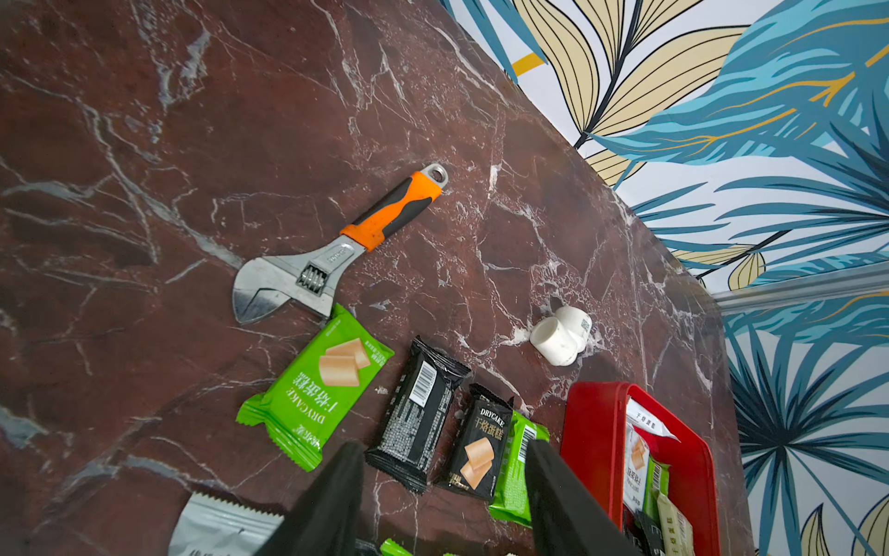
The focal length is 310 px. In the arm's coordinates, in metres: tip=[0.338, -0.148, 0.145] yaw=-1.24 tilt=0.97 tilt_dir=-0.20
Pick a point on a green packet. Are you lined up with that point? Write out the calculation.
Green packet: pixel (313, 386)
Where the gripper would land, going straight down: (325, 421)
Gap right in the picture ≈ -0.008 m
Gap up in the picture ≈ 0.019 m
Picture right, in the arm's axes = (cos(yaw), sin(yaw)) = (cos(-1.24), sin(-1.24)) = (0.325, -0.946)
Picture up, in the arm's axes = (-sin(yaw), cos(yaw)) = (0.946, 0.325)
Move = gap right · picture right + gap up · picture up = -0.008 · (0.325, -0.946) + 0.019 · (0.946, 0.325) = (0.015, 0.014) m
New position = tip + move = (0.338, -0.148) + (0.015, 0.014) = (0.353, -0.134) m
Distance to move = √(0.015² + 0.014²) = 0.021 m
Lined up (within 0.02 m)? 0.021 ≥ 0.02, so no
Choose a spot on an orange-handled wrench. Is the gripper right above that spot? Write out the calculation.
Orange-handled wrench: pixel (336, 255)
Where the gripper would land, going straight down: (325, 421)
Gap right in the picture ≈ -0.003 m
Gap up in the picture ≈ 0.098 m
Picture right, in the arm's axes = (cos(yaw), sin(yaw)) = (cos(-1.24), sin(-1.24)) = (0.325, -0.946)
Picture up, in the arm's axes = (-sin(yaw), cos(yaw)) = (0.946, 0.325)
Move = gap right · picture right + gap up · picture up = -0.003 · (0.325, -0.946) + 0.098 · (0.946, 0.325) = (0.092, 0.035) m
New position = tip + move = (0.338, -0.148) + (0.092, 0.035) = (0.430, -0.113) m
Distance to move = √(0.092² + 0.035²) = 0.098 m
Lined up (within 0.02 m)? 0.098 ≥ 0.02, so no
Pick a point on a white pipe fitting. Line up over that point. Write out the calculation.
White pipe fitting: pixel (561, 335)
Where the gripper would land, going straight down: (325, 421)
Gap right in the picture ≈ 0.204 m
Gap up in the picture ≈ 0.062 m
Picture right, in the arm's axes = (cos(yaw), sin(yaw)) = (cos(-1.24), sin(-1.24)) = (0.325, -0.946)
Picture up, in the arm's axes = (-sin(yaw), cos(yaw)) = (0.946, 0.325)
Move = gap right · picture right + gap up · picture up = 0.204 · (0.325, -0.946) + 0.062 · (0.946, 0.325) = (0.125, -0.173) m
New position = tip + move = (0.338, -0.148) + (0.125, -0.173) = (0.463, -0.321) m
Distance to move = √(0.125² + (-0.173)²) = 0.213 m
Lined up to begin with (within 0.02 m)? 0.213 ≥ 0.02, so no
